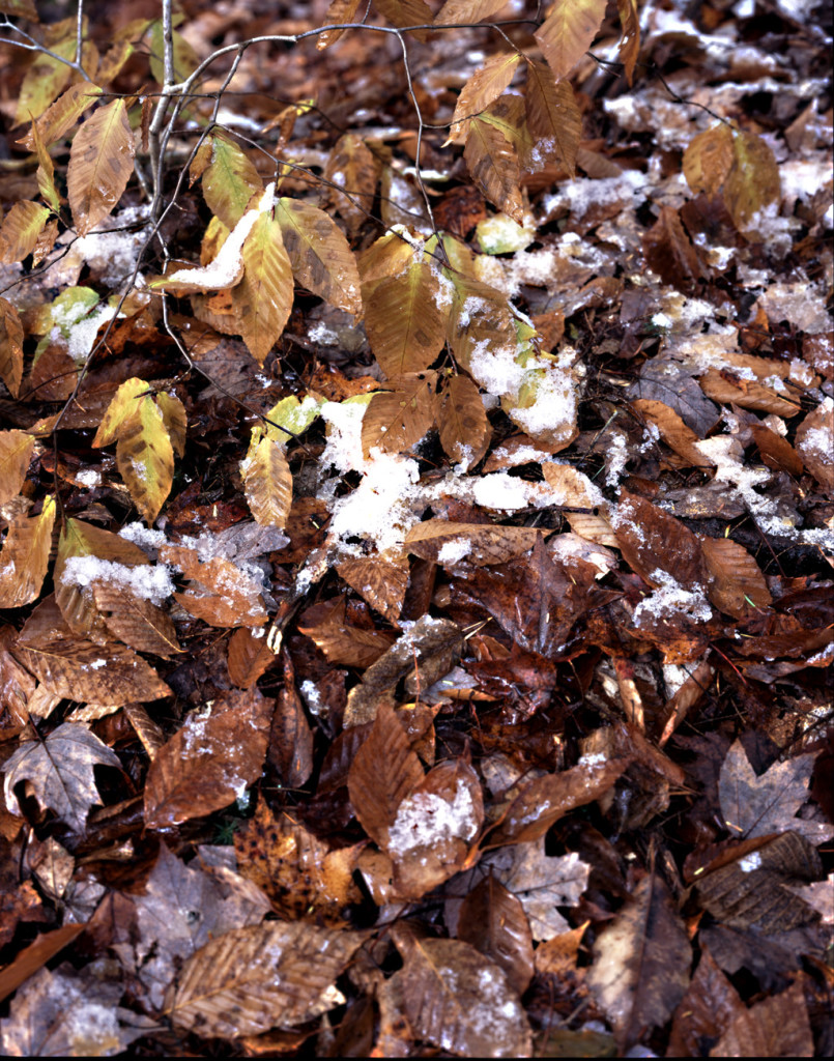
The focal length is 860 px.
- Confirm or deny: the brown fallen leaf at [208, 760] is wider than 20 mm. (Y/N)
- Y.
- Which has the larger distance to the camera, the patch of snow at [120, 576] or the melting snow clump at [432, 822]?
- The patch of snow is further away.
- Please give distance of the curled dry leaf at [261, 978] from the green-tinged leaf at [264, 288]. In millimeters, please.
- It comes to 314 mm.
